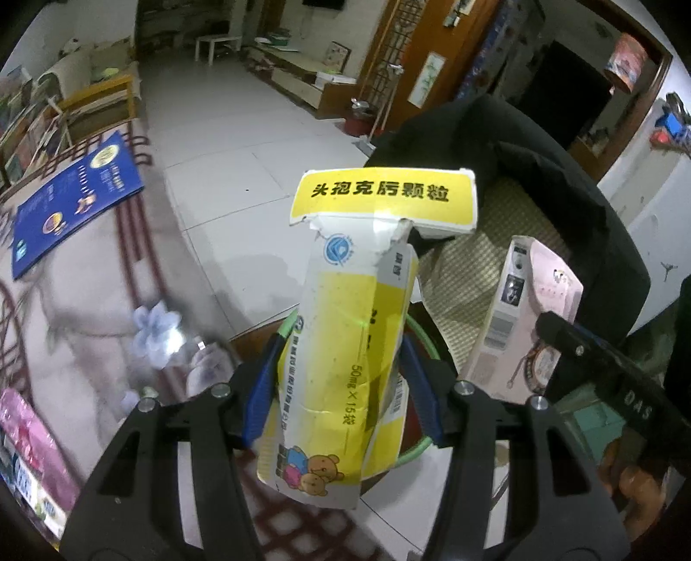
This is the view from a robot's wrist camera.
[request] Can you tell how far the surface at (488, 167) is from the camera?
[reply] 29.9 cm
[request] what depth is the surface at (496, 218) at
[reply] 40.1 cm
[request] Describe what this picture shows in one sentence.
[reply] A black gripper with blue pads holds a yellow and white medicine box above a green-rimmed container, beside a cloth-covered table in a room with a pale tiled floor.
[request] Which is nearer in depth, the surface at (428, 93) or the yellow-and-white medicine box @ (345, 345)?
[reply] the yellow-and-white medicine box @ (345, 345)
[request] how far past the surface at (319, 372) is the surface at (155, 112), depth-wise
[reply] 153.6 cm
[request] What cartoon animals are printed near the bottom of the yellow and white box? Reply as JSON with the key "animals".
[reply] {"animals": "bears"}
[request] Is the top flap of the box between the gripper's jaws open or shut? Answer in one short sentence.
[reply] The top flap is open.
